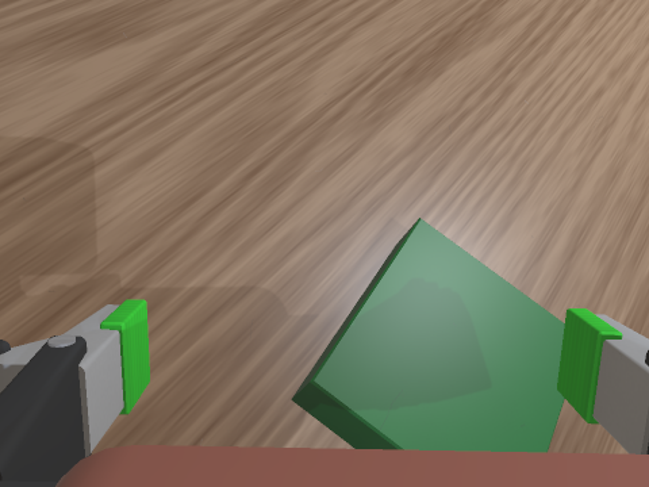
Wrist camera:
sensor-to-box located at (440, 359) distance (meters) ... 0.19
sensor-to-point at (307, 213) distance (meters) ... 0.23
sensor-to-point at (192, 180) distance (meters) ... 0.22
sensor-to-point at (214, 3) distance (meters) ... 0.28
sensor-to-point at (430, 267) distance (meters) ... 0.21
